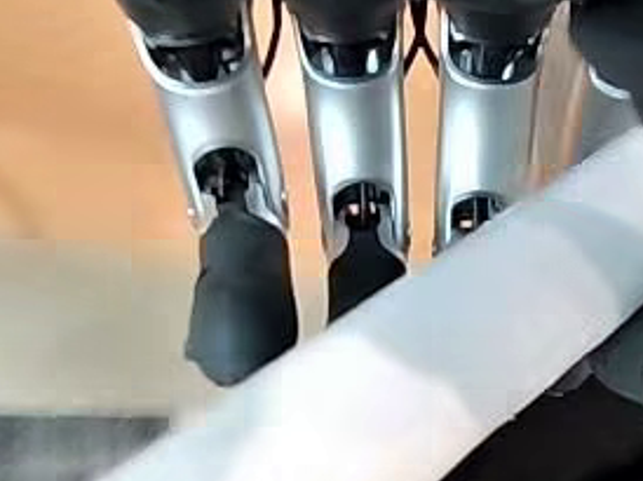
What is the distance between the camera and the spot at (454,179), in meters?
Estimated at 0.14 meters.

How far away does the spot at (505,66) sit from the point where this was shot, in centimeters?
About 11 centimeters.

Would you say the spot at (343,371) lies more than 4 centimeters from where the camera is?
yes

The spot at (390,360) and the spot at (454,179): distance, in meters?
0.05 meters

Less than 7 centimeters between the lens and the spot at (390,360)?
no

